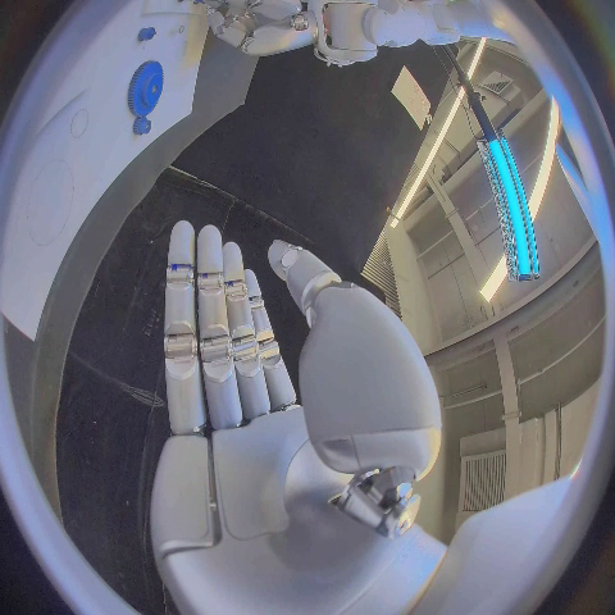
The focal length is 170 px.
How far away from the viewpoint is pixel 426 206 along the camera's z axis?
96.12 inches

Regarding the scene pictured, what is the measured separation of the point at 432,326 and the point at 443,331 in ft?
0.926

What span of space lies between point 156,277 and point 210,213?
1.203 ft

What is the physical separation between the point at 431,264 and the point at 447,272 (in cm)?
34.6

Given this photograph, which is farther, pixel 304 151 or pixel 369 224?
pixel 369 224

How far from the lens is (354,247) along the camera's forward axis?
1097 mm

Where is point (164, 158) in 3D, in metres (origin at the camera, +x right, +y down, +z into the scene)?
(-0.253, -0.222, 0.214)

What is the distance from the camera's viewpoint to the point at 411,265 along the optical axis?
86.66 inches

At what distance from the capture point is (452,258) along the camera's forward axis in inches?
79.74

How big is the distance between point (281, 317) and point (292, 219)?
1.524 ft

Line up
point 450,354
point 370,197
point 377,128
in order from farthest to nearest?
point 450,354 → point 370,197 → point 377,128

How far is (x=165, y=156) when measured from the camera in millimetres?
217

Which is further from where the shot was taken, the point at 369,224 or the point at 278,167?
the point at 369,224

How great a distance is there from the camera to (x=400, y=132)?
2.391 feet

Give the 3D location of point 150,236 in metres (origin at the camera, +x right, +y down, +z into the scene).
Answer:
(-0.685, -0.259, 0.585)

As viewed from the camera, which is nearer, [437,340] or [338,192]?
[338,192]

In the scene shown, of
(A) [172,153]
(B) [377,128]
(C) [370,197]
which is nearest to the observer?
(A) [172,153]

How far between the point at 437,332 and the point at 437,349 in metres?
0.770

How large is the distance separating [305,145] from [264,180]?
10.17 inches

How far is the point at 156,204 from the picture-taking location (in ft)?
2.037

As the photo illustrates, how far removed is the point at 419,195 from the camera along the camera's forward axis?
253.0 cm

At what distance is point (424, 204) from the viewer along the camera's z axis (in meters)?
2.462

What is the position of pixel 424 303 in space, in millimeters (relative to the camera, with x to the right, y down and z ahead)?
(1753, -47, 2069)
